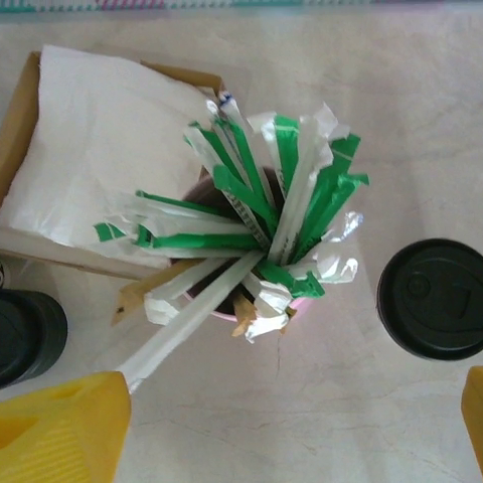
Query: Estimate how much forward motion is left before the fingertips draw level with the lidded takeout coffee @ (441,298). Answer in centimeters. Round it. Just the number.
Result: 16
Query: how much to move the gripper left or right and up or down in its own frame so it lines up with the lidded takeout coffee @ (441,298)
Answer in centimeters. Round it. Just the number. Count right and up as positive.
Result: 10, -8
